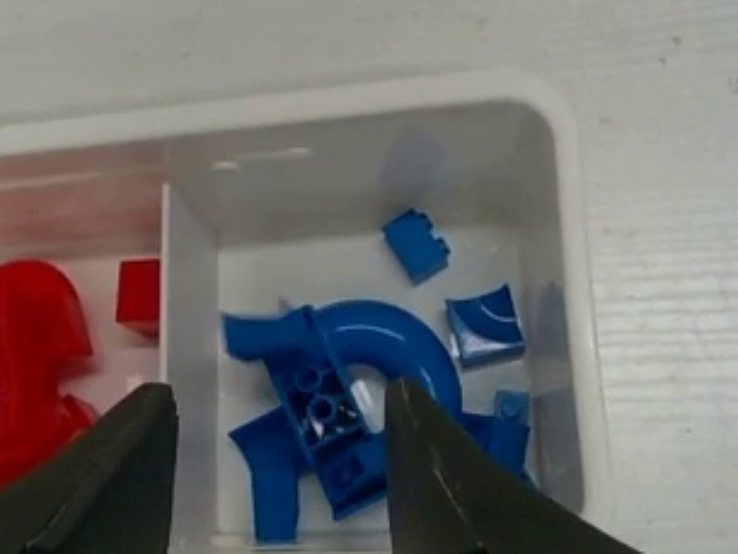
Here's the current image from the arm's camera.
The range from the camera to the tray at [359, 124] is 20 cm.
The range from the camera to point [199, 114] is 20 cm.
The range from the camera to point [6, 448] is 22 cm.
